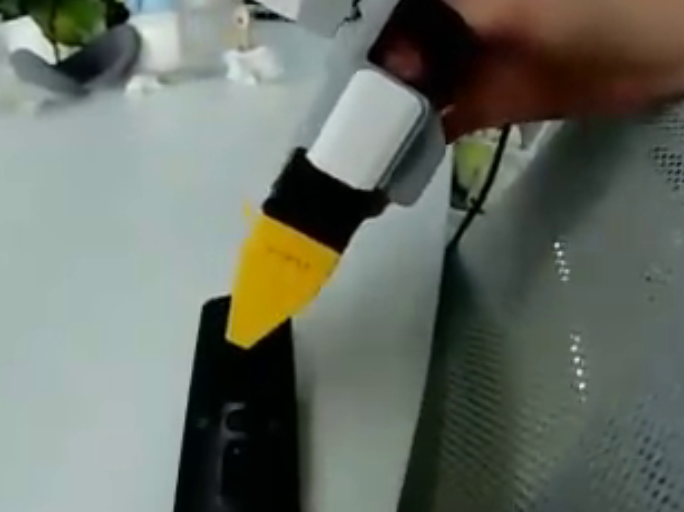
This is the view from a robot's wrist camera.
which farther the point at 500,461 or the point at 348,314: The point at 348,314
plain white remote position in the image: Not in the image
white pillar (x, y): No white pillar in this image
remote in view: Yes
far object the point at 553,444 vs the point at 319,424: The point at 319,424
